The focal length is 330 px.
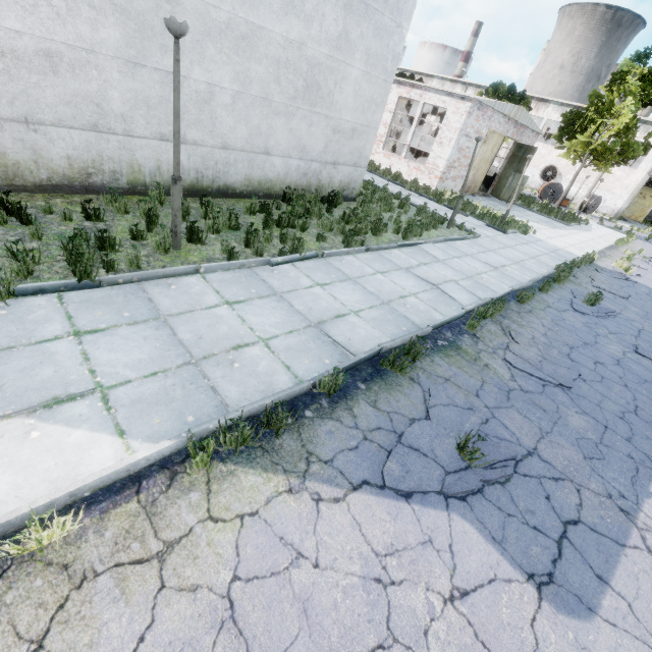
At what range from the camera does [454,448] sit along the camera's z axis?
4.02 meters

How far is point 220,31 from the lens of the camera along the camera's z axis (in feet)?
23.2

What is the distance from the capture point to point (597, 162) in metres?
26.8

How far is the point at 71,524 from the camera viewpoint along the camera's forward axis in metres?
2.46

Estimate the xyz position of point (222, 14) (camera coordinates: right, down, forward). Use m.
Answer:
(-2.20, -6.62, 6.93)

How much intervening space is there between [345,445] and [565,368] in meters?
5.23

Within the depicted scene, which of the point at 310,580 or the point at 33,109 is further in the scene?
the point at 33,109

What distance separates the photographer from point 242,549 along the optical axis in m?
2.61

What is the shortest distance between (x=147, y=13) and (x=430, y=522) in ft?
31.1

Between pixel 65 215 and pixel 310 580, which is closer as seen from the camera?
pixel 310 580

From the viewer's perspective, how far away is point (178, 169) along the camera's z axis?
5441 millimetres

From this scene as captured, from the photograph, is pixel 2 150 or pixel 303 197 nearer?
pixel 2 150

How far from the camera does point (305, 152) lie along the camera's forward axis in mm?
10195

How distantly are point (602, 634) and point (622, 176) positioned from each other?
171 feet

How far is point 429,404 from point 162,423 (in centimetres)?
329

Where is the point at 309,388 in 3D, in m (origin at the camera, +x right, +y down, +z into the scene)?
(-0.21, 0.79, 4.12)

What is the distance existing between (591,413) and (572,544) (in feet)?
9.36

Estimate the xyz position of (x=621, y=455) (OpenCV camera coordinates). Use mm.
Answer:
(4301, 1888, 4738)

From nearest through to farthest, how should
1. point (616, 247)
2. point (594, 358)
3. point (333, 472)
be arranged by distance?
point (333, 472)
point (594, 358)
point (616, 247)

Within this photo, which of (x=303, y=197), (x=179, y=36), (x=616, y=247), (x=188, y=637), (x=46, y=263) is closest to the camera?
(x=188, y=637)

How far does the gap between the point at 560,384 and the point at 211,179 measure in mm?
9299

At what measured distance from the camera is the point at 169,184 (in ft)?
26.8

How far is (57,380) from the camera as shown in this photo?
3361mm
